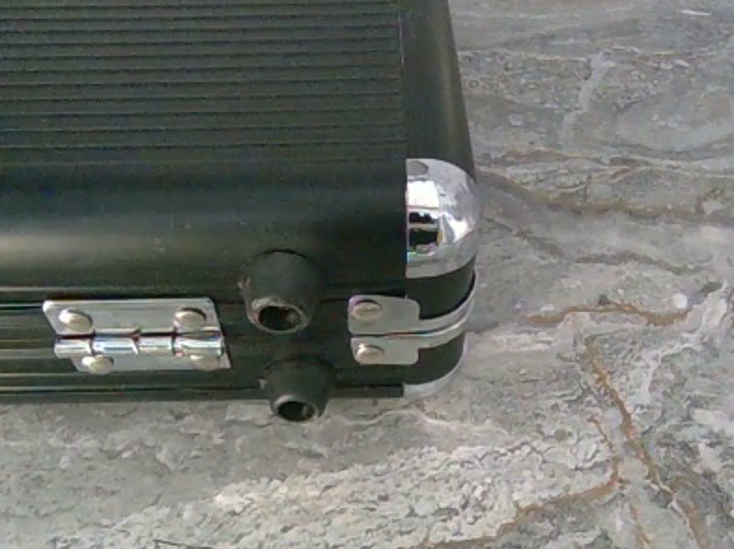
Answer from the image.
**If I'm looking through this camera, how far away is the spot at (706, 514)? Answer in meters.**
0.16 meters.

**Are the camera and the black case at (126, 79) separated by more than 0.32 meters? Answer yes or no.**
No.

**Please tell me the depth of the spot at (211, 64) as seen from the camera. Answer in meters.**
0.15 meters.

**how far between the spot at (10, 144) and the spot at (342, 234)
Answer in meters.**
0.06 meters.

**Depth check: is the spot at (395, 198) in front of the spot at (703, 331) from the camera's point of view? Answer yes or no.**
Yes.

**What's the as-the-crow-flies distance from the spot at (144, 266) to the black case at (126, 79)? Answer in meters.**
0.04 meters.

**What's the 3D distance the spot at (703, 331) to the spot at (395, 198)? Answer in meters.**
0.11 meters.

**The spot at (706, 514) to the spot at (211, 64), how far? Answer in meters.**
0.14 meters.

